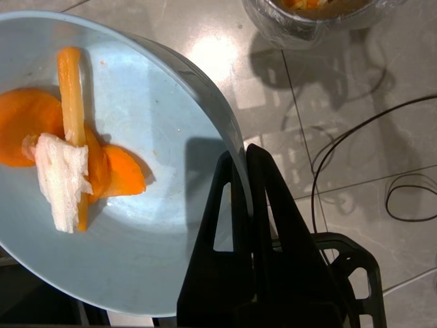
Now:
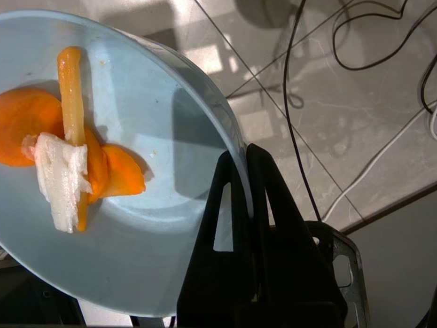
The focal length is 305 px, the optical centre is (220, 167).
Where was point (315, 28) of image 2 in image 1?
[378, 179]
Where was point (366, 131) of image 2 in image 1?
[386, 268]
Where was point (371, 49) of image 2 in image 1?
[414, 209]
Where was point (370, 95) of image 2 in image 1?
[400, 242]
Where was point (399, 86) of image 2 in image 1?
[424, 244]
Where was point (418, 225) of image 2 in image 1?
out of view
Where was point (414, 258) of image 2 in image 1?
out of view
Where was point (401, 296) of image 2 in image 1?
out of view
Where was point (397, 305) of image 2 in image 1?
out of view
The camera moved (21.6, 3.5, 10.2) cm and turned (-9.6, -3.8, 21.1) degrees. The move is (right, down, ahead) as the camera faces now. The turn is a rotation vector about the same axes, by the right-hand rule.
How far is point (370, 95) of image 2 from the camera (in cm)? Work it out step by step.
Match in image 1: (400, 242)
Lens distortion: small
Without the rotation = (400, 242) rotated by (9.6, 3.8, -21.1) degrees = (433, 117)
Shift in x = 433 - 370 = 63 px
Pixels from centre = 433 - 220 = 213 px
Depth = (focal length · move right - pixels from centre · move ahead) / shift = (305 · 21.6 - 213 · 10.2) / 63 = (6588 - 2172.6) / 63 = 4415.4 / 63 = 70.1 cm
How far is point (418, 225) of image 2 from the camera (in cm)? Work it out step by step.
Match in image 1: out of view, so can't triangulate
Estimated depth ≈ 78.7 cm
